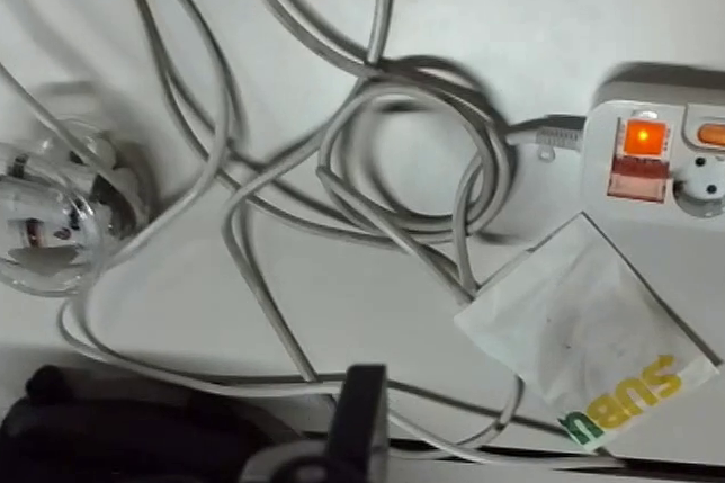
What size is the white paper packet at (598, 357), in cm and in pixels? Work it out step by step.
Actual size ≈ 14.9 cm
Opposite edges: (514, 261), (645, 411)
Apparent size = √((645 - 514)² + (411 - 261)²) = 199 px
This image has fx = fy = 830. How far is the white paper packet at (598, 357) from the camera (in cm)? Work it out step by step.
Depth = focal length × actual size / apparent size = 830 × 14.9 / 199 = 62.1 cm
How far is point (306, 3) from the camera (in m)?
0.52
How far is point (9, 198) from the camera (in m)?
0.59
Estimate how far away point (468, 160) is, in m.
0.55
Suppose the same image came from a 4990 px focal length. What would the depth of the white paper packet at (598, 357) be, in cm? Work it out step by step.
Depth = focal length × actual size / apparent size = 4990 × 14.9 / 199 = 373.6 cm
